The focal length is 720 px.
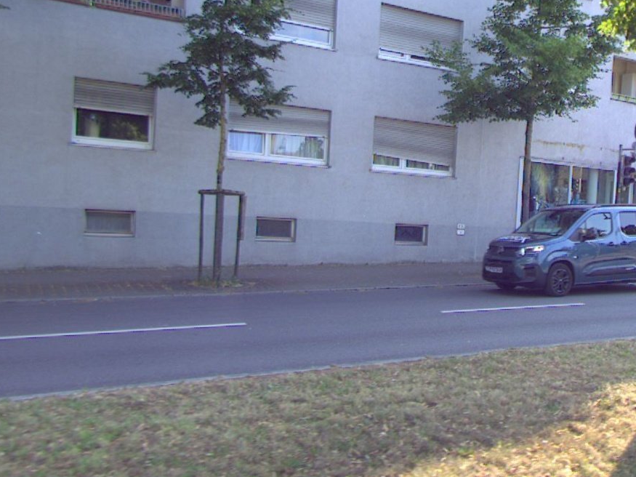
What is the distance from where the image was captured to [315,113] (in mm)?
17528

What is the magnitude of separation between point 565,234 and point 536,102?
17.5 ft

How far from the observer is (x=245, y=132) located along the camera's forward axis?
17.2 metres

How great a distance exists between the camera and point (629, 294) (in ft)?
42.1

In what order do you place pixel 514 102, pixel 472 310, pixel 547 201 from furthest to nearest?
pixel 547 201 > pixel 514 102 > pixel 472 310

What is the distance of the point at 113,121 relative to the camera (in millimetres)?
21504

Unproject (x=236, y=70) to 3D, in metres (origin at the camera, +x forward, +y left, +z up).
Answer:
(14.98, 1.61, 3.29)

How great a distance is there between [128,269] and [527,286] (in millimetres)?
8125

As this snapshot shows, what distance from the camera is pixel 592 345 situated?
6980 mm

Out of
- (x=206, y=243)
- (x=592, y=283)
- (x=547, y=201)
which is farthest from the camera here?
(x=547, y=201)

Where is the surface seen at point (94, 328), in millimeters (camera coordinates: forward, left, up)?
(9214, 2614, -1023)

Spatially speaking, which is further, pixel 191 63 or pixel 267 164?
pixel 267 164

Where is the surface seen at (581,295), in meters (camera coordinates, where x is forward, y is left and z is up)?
(12.68, -4.86, -1.02)

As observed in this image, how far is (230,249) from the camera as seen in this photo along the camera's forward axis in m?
16.9

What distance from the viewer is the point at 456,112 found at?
16.1m

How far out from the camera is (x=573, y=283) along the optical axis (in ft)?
44.7

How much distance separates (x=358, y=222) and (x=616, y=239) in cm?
653

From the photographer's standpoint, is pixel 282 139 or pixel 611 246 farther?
pixel 282 139

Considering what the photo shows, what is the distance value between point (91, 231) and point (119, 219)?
607 millimetres

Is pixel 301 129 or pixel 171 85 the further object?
pixel 301 129

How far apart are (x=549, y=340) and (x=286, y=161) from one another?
10.8m

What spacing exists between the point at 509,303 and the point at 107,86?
31.4ft

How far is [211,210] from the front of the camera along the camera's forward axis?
1677 centimetres
